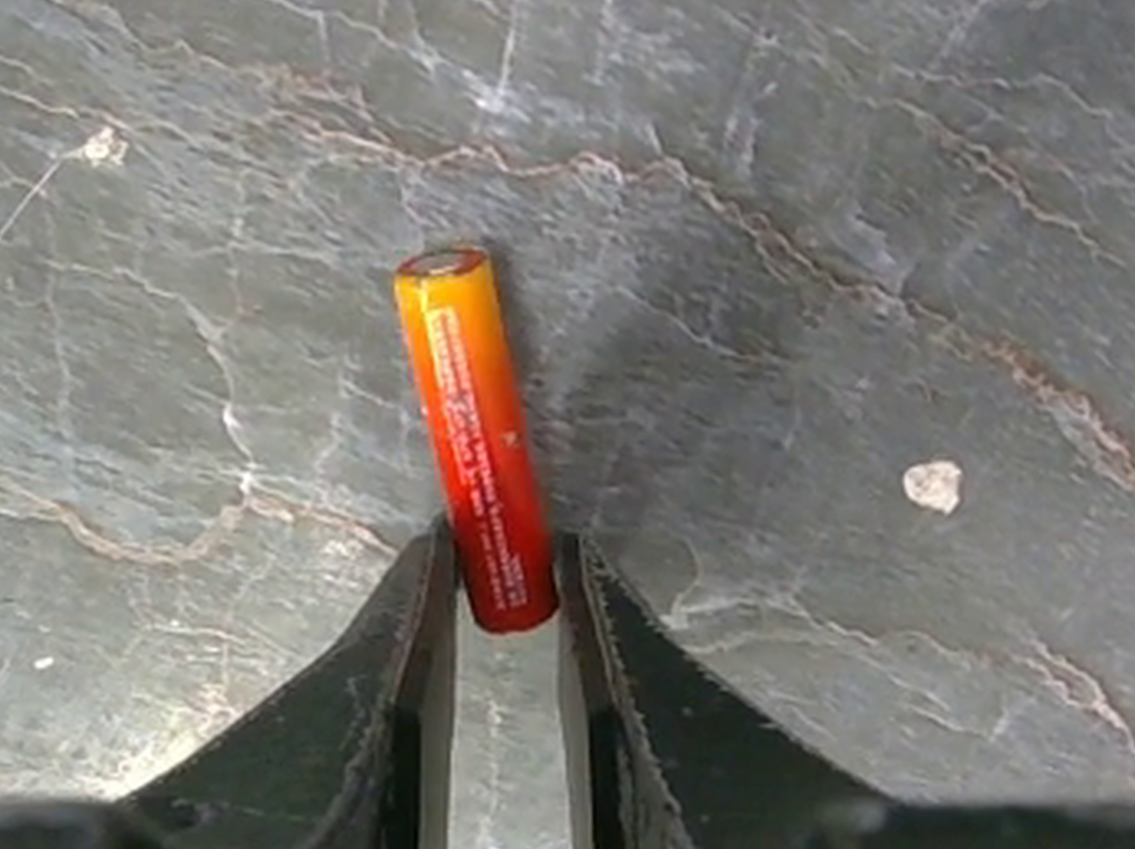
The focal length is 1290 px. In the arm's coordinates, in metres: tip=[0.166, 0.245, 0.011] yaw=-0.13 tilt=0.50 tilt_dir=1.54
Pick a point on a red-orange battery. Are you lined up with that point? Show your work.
Red-orange battery: pixel (475, 442)
Where the gripper would land: (501, 567)
Gap right in the picture ≈ -0.002 m
Gap up in the picture ≈ 0.017 m
Picture right, in the arm's axes = (cos(yaw), sin(yaw)) = (cos(-0.13), sin(-0.13)) = (0.992, -0.130)
Picture up, in the arm's axes = (-sin(yaw), cos(yaw)) = (0.130, 0.992)
Move = gap right · picture right + gap up · picture up = -0.002 · (0.992, -0.130) + 0.017 · (0.130, 0.992) = (0.000, 0.017) m
Goal = tip + move = (0.166, 0.245) + (0.000, 0.017) = (0.166, 0.262) m
Length of the move = √(0.000² + 0.017²) = 0.017 m
Lined up (within 0.02 m)? 0.017 < 0.02, so yes
